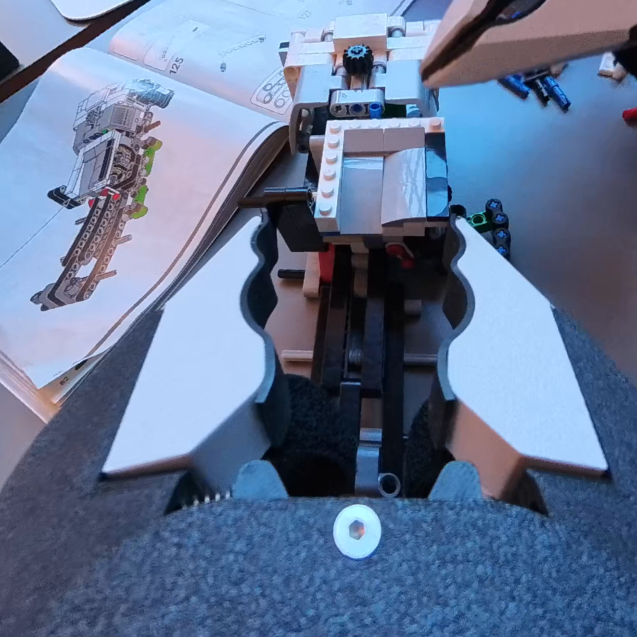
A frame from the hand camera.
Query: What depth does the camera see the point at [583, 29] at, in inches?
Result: The point at [583, 29] sits about 3.9 in away.
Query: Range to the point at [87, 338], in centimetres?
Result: Around 20.5 cm.
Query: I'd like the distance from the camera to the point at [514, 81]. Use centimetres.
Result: I'd say 20.7 cm.
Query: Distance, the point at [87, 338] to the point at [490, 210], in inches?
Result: I'd say 8.0 in.
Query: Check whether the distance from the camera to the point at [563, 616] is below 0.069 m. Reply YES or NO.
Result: YES
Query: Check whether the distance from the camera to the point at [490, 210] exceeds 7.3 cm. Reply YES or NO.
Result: YES
